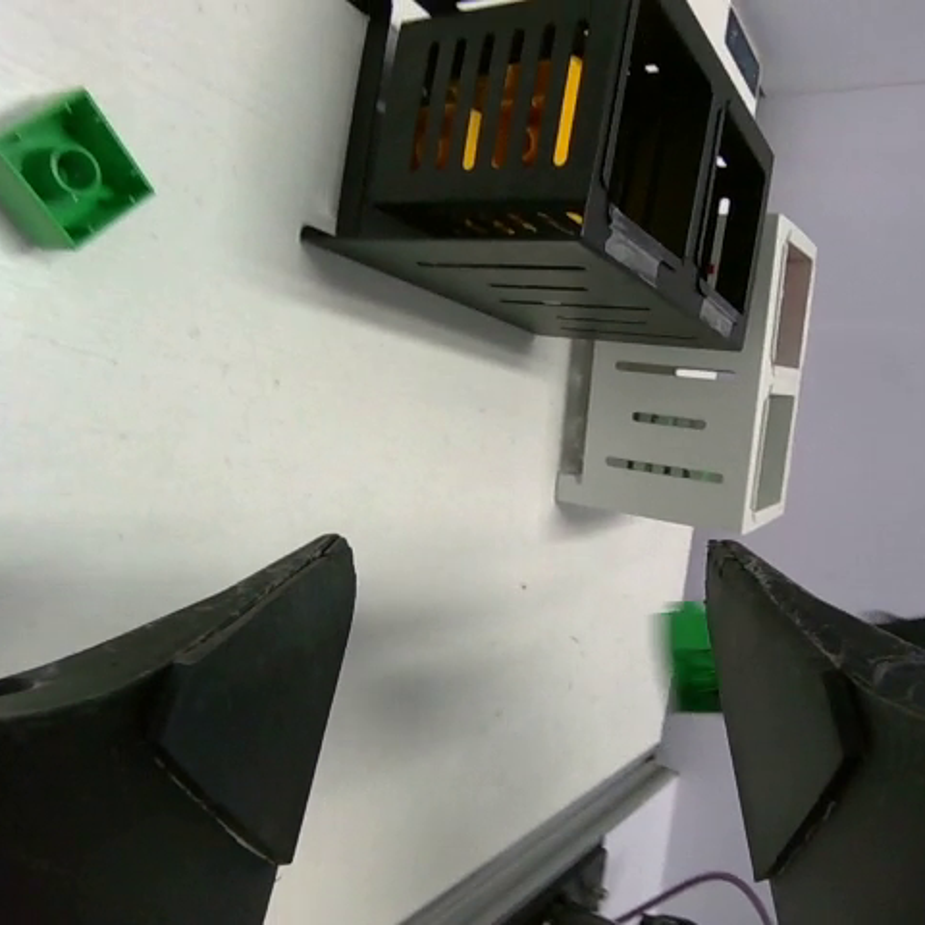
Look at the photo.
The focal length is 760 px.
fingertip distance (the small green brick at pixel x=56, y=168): 17.8 cm
